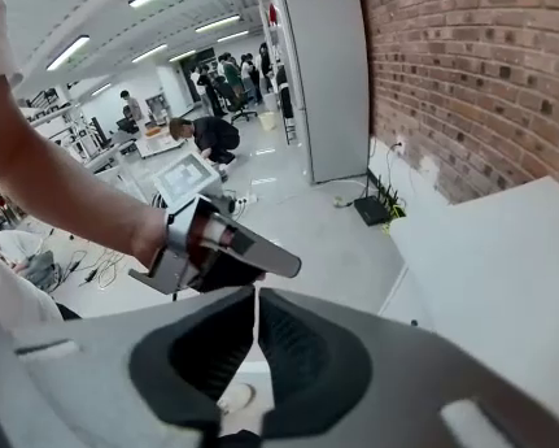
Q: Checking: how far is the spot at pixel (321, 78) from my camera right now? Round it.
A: 1.13 m
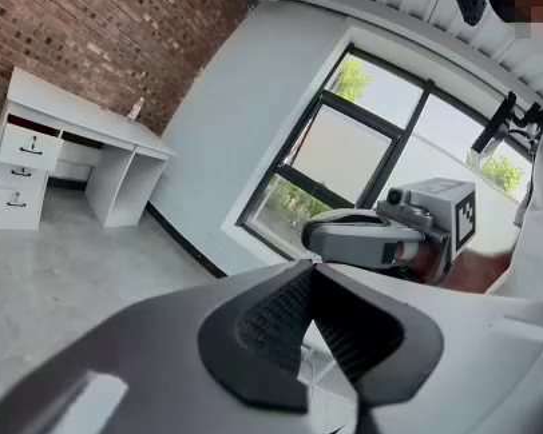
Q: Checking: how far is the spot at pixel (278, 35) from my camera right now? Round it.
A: 1.47 m
